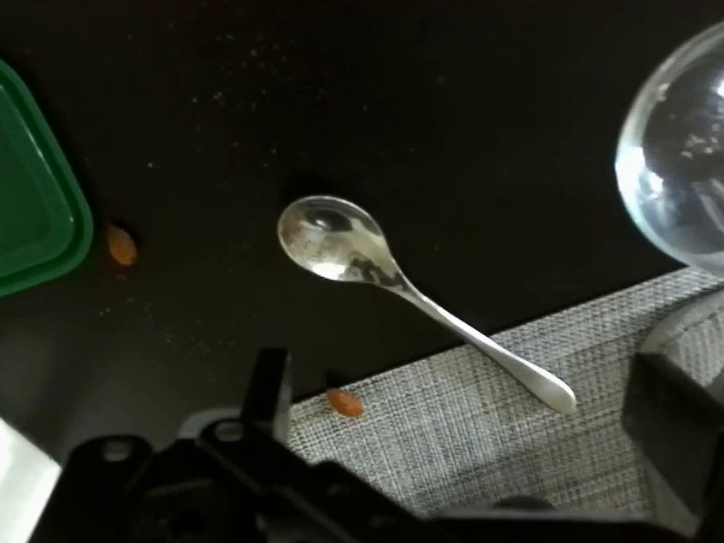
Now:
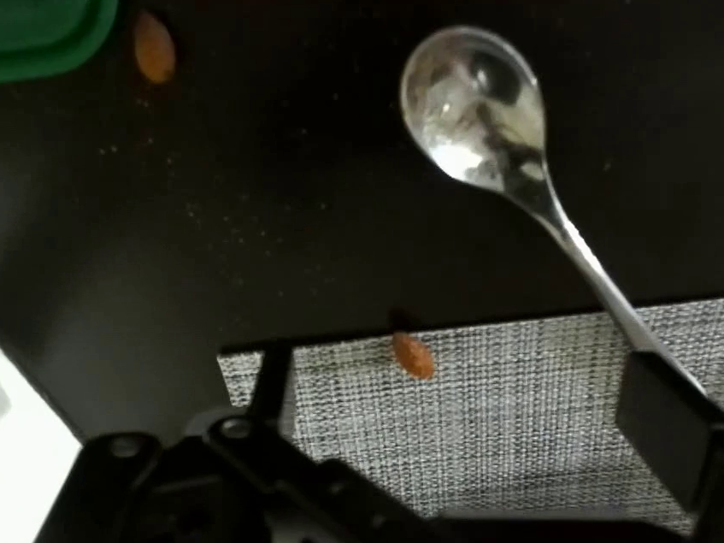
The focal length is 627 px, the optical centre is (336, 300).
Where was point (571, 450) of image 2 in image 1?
[485, 446]
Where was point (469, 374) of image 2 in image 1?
[391, 407]
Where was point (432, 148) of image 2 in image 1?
[312, 266]
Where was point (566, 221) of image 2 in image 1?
[418, 292]
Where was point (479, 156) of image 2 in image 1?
[343, 266]
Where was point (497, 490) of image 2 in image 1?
[442, 489]
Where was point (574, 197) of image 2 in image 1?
[421, 273]
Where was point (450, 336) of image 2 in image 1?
[368, 383]
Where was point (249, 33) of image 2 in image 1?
[179, 223]
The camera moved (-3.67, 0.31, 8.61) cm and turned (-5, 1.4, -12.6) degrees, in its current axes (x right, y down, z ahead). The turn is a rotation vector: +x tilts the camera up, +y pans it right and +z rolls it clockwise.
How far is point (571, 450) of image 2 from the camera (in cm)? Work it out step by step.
Same point in image 1: (485, 446)
Lens distortion: small
With the camera's turn undone = (485, 446) rotated by (5, -1.4, 12.6) degrees = (438, 416)
Disparity in x = 438 − 571 = -133 px
Pixels from centre = 438 − 336 = 102 px
Depth = (focal length × move right − pixels from centre × move ahead) ÷ disparity = (627 × (-3.67) − 102 × 8.61) ÷ (-133) = (-2301.09 − 878.22) ÷ (-133) = -3179.31 ÷ (-133) = 23.9 cm
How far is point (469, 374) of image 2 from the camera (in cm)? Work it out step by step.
Same point in image 1: (391, 407)
Lens distortion: small
With the camera's turn undone = (391, 407) rotated by (5, -1.4, 12.6) degrees = (357, 359)
Disparity in x = 357 − 469 = -112 px
Pixels from centre = 357 − 336 = 21 px
Depth = (focal length × move right − pixels from centre × move ahead) ÷ disparity = (627 × (-3.67) − 21 × 8.61) ÷ (-112) = (-2301.09 − 180.81) ÷ (-112) = -2481.9 ÷ (-112) = 22.2 cm
